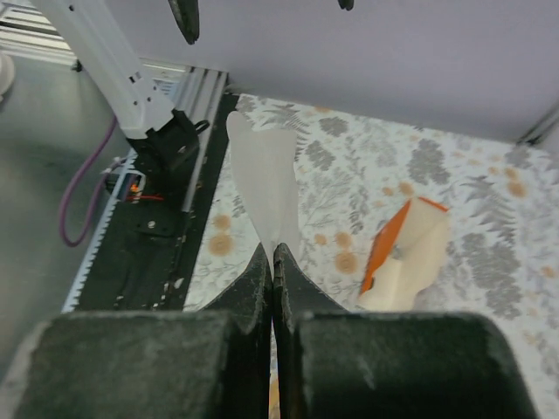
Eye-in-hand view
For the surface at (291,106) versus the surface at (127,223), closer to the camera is the surface at (127,223).
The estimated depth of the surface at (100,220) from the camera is 533 millimeters.
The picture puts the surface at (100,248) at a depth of 506 millimeters.
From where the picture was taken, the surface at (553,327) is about 537 millimeters away.
